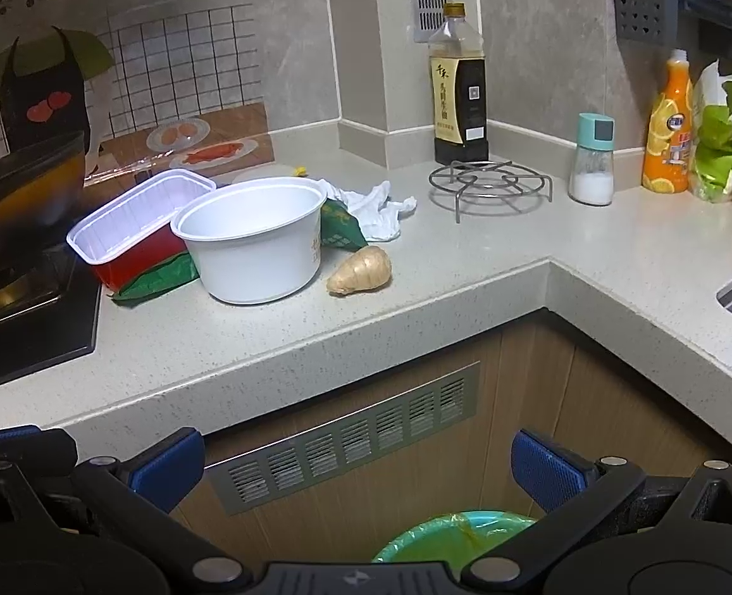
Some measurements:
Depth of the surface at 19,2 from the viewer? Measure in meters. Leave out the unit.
0.514
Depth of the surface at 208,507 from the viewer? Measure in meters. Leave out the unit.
0.405
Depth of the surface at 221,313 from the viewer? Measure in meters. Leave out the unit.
0.405
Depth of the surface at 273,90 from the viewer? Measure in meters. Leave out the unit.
0.803
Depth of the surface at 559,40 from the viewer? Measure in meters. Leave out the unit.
0.573
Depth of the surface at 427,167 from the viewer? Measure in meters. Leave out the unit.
0.733
